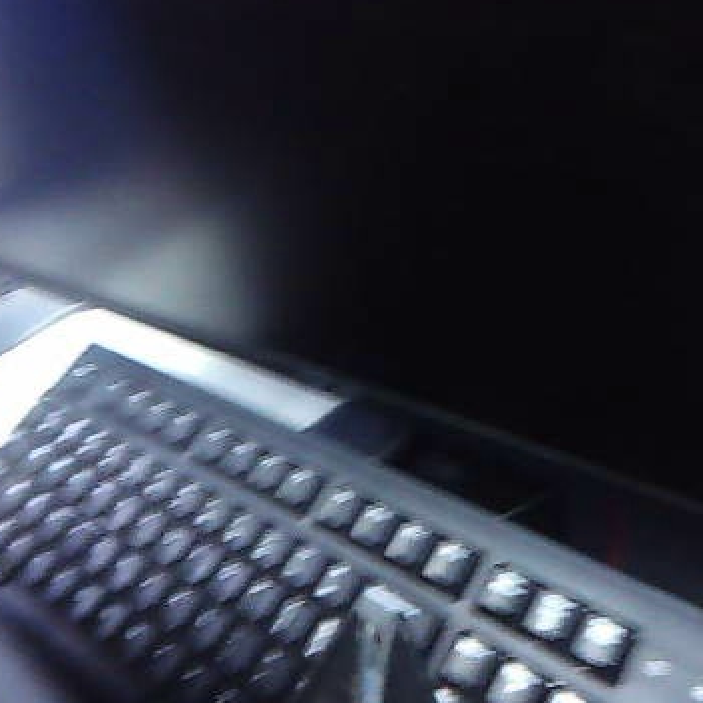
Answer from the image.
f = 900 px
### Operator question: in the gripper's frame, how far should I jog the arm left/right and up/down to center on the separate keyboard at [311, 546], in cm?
5.5 cm to the left and 20.6 cm down

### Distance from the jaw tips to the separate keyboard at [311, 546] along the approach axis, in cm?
19.2 cm

